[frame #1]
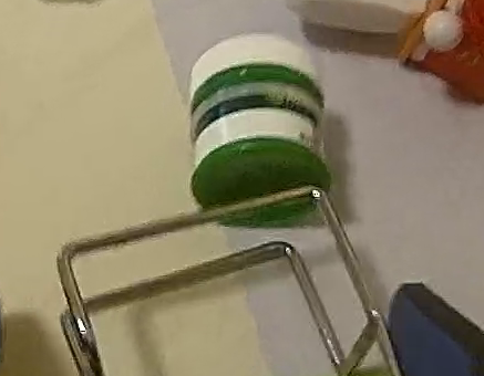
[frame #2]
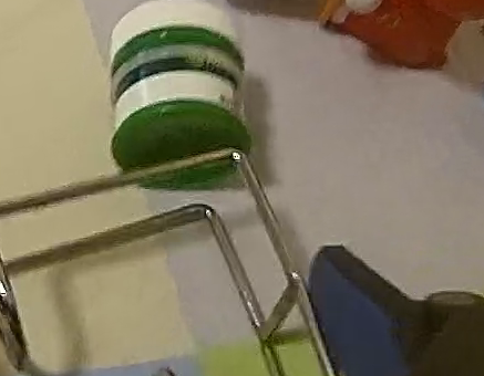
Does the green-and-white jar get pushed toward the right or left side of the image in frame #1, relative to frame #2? right
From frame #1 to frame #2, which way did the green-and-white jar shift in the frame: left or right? left
